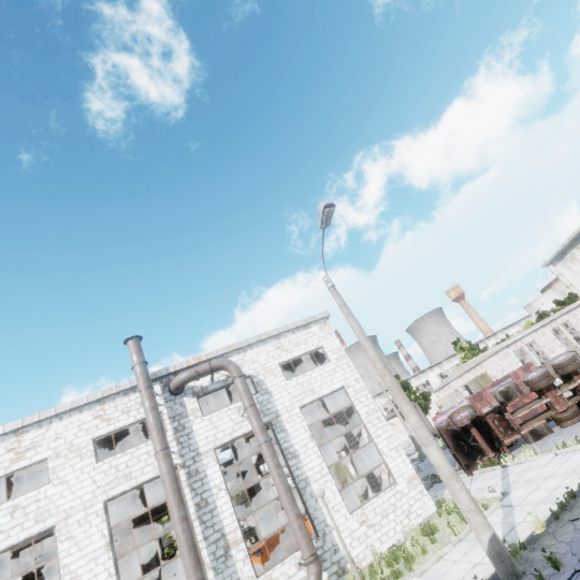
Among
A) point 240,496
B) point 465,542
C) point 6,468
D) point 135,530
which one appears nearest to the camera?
point 465,542

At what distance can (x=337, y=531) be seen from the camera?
37.9 feet

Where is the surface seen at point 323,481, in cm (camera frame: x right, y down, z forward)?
(163, 884, 1628)

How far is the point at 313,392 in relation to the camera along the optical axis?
18.5m

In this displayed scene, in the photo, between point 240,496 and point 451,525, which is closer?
point 451,525

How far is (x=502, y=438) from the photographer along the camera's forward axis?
1833 cm

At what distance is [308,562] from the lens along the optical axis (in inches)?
534

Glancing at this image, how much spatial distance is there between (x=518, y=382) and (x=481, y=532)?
18.2 m

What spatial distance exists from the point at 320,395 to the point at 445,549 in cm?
841

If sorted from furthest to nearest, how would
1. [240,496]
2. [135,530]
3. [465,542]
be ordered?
[240,496] → [135,530] → [465,542]

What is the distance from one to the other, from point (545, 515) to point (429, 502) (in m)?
7.98

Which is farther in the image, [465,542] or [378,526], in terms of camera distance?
[378,526]

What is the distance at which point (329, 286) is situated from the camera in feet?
38.3

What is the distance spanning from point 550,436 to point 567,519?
9.99m

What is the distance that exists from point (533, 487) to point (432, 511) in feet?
18.5

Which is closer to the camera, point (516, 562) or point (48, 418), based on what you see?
point (516, 562)

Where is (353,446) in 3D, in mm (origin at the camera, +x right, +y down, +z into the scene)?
(4119, 9824, 22022)

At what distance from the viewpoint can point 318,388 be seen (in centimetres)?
1872

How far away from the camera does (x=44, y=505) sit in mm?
14150

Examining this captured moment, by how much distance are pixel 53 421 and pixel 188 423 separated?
18.6 ft

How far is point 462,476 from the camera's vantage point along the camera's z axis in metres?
19.4

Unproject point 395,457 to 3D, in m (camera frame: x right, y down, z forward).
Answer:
(5.38, 8.36, 17.45)

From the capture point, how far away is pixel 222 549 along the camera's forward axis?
47.0 ft
